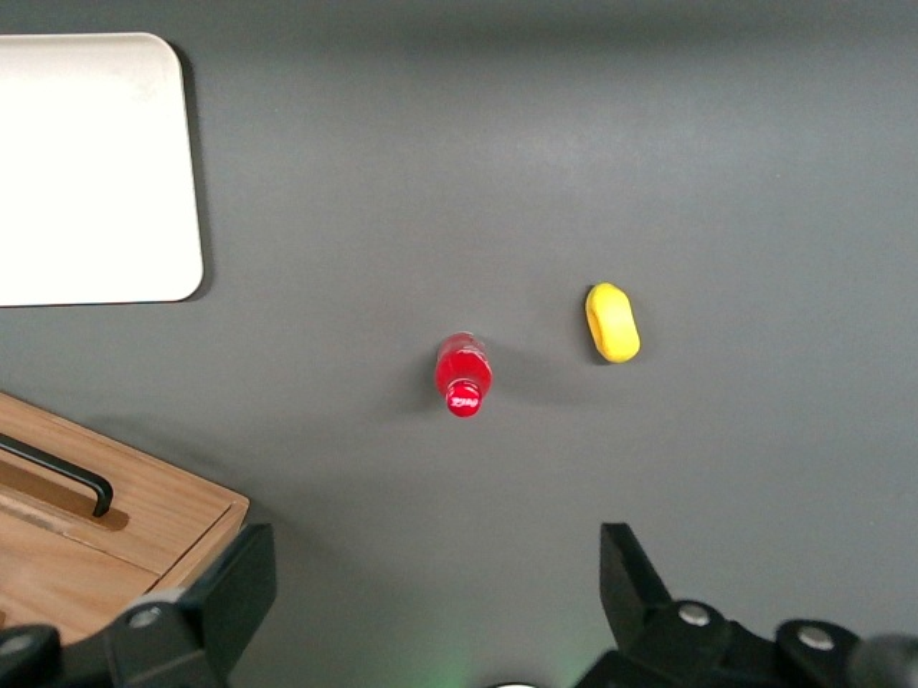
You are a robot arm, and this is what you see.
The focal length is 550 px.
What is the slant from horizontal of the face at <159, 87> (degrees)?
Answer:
about 0 degrees
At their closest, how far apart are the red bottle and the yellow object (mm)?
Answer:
about 117 mm
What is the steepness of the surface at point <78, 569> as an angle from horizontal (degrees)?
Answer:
about 47 degrees
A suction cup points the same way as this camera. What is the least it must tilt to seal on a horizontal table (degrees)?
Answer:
about 10 degrees
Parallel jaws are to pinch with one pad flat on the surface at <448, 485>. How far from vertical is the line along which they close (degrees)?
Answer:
about 0 degrees
